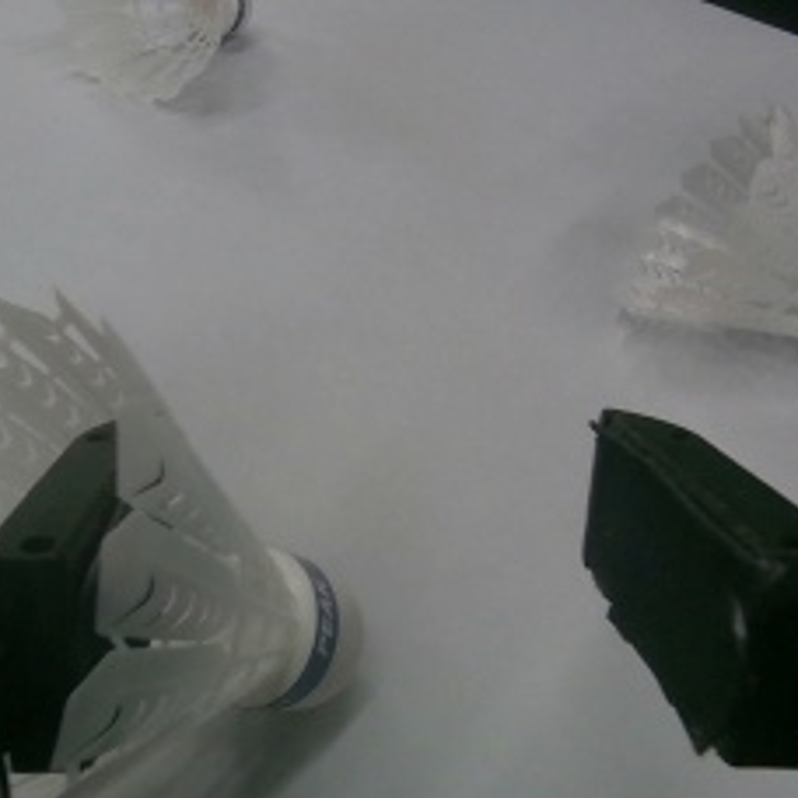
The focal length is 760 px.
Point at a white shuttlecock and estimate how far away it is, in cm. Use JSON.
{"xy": [141, 43], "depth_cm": 29.8}
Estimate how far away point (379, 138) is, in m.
0.276
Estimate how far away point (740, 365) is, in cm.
21.5
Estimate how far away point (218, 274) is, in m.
0.214
